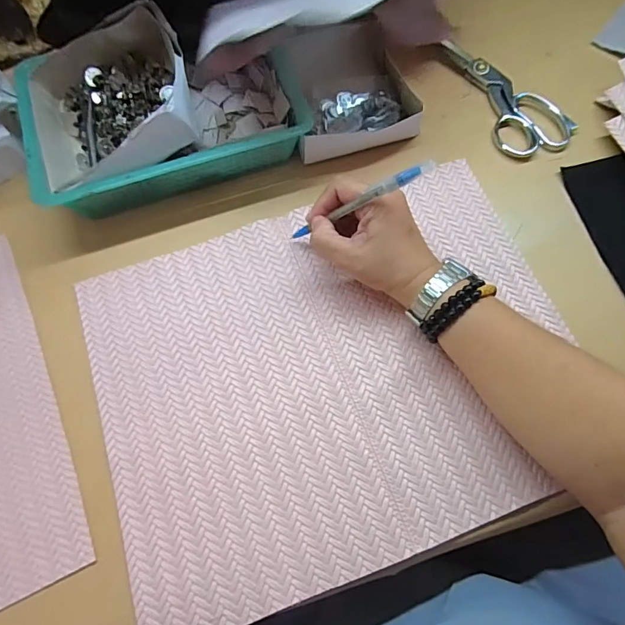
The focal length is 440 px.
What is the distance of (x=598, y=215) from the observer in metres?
0.410

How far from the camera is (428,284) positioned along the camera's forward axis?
342 millimetres

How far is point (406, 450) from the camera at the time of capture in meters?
0.344

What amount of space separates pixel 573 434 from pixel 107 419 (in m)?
0.342

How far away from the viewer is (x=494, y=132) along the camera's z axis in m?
0.450

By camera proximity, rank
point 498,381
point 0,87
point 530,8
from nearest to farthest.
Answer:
point 498,381 → point 0,87 → point 530,8

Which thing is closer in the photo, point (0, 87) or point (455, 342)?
point (455, 342)

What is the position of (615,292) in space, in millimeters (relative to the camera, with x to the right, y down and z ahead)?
(268, -17, 387)

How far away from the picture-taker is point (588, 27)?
50.1 centimetres

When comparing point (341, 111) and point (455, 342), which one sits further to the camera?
point (341, 111)

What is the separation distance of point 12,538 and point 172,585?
4.95 inches

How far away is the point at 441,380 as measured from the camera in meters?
0.366

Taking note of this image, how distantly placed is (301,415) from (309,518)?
76mm

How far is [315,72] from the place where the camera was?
0.465 meters

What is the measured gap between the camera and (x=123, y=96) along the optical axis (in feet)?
1.382

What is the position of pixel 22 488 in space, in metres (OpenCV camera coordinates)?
(-0.223, 0.135, 0.342)

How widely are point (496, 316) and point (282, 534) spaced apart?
0.223 metres

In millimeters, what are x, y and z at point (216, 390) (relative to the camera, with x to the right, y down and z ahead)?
(-80, 65, 369)

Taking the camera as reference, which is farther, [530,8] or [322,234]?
[530,8]

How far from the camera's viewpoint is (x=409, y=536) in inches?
12.55

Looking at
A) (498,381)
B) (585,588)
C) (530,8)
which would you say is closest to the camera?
(498,381)

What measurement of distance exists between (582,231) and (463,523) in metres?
0.284

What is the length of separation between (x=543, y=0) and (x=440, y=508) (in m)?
0.576
